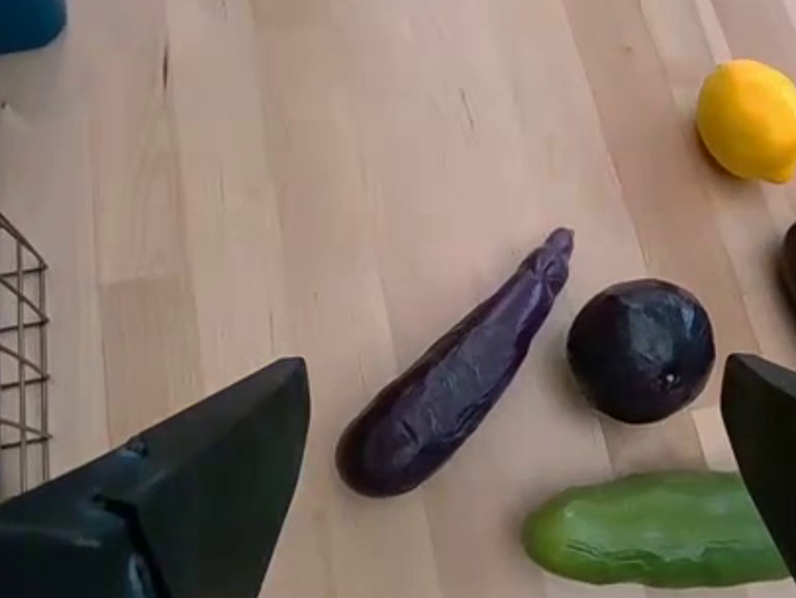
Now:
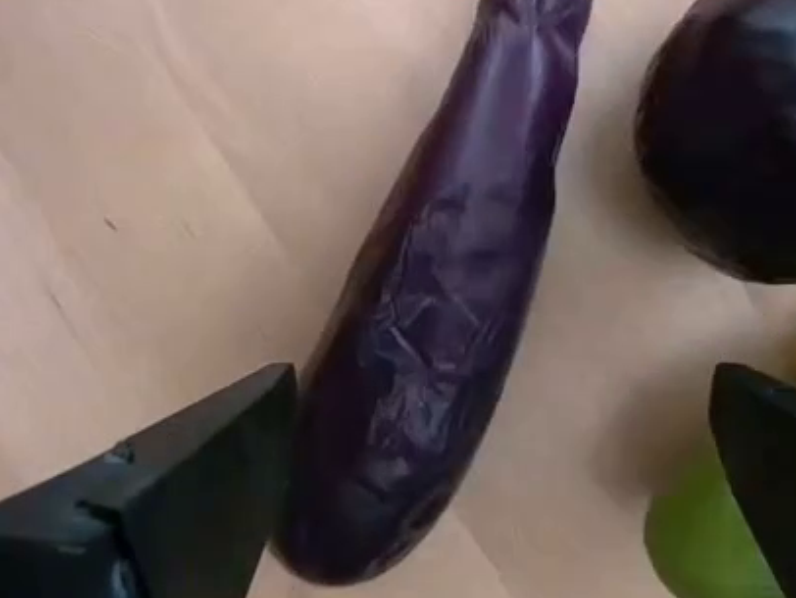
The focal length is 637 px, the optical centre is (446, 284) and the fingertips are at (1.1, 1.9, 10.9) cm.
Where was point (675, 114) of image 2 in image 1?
[583, 326]
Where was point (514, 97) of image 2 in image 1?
[523, 302]
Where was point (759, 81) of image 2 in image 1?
[618, 321]
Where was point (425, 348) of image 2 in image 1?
[453, 387]
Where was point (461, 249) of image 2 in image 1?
[482, 353]
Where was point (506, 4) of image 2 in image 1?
[532, 266]
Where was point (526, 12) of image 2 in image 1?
[539, 272]
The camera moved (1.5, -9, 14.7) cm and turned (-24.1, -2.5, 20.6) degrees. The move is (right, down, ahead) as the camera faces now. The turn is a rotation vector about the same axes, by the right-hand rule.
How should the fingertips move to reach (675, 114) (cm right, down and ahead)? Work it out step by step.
Same point in image 1: (583, 326)
Lens distortion: small
Without the rotation = (583, 326) rotated by (24.1, 2.5, -20.6) degrees = (580, -10)
Shift in y = -10 - 114 = -124 px
Pixels from centre = -10 - 284 = -294 px
Depth = (focal length · move down - pixels from centre · move ahead) / shift = (637 · (-9) - (-294) · 14.7) / (-124) = (-5733 - (-4321.8)) / (-124) = -1411.2 / (-124) = 11.4 cm
Right of the camera = (x - centre x) · depth / focal length = (675 - 446) · 11.4 / 637 = 4.1 cm
Down from the camera = (y - centre y) · depth / focal length = (114 - 284) · 11.4 / 637 = -3.0 cm
Offset = (right, down, depth) - fingertips = (4.1, -3.0, 11.4) - (1.1, 1.9, 10.9) = (3.0, -4.9, 0.5) cm
Is that point where the fingertips would close? no
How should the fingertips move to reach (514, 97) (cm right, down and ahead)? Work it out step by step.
Same point in image 1: (523, 302)
Lens distortion: small
Without the rotation = (523, 302) rotated by (24.1, 2.5, -20.6) degrees = (510, -12)
Shift in y = -12 - 97 = -109 px
Pixels from centre = -12 - 284 = -296 px
Depth = (focal length · move down - pixels from centre · move ahead) / shift = (637 · (-9) - (-296) · 14.7) / (-109) = (-5733 - (-4351.2)) / (-109) = -1381.8 / (-109) = 12.7 cm
Right of the camera = (x - centre x) · depth / focal length = (514 - 446) · 12.7 / 637 = 1.4 cm
Down from the camera = (y - centre y) · depth / focal length = (97 - 284) · 12.7 / 637 = -3.7 cm
Offset = (right, down, depth) - fingertips = (1.4, -3.7, 12.7) - (1.1, 1.9, 10.9) = (0.3, -5.6, 1.8) cm
Is that point where the fingertips would close? no
